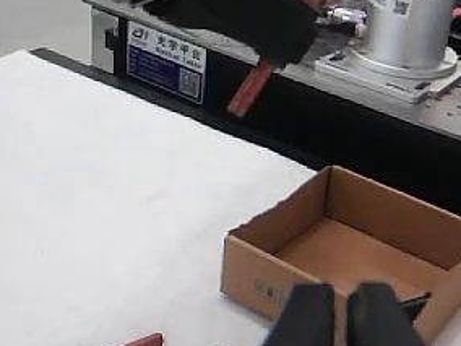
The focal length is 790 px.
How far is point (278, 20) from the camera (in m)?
0.38
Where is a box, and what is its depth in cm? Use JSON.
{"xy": [359, 247], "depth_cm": 66.9}
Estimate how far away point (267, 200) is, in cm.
72.6
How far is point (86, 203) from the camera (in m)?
0.69
